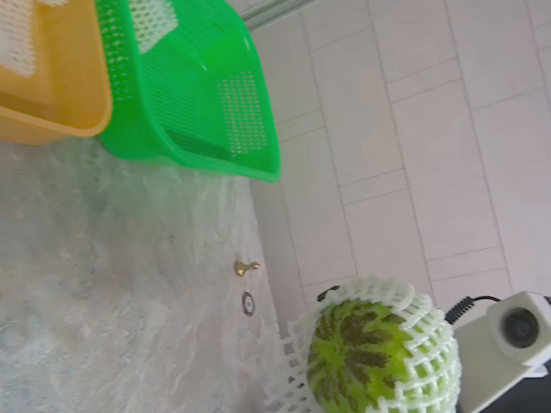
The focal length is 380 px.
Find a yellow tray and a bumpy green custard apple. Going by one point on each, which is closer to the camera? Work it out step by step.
Yellow tray: at (56, 104), depth ≈ 34.6 cm
Bumpy green custard apple: at (357, 345), depth ≈ 18.7 cm
Comparison: 18.7 < 34.6
Answer: bumpy green custard apple
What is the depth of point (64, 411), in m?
0.312
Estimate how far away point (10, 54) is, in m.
0.305
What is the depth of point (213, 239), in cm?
58.7
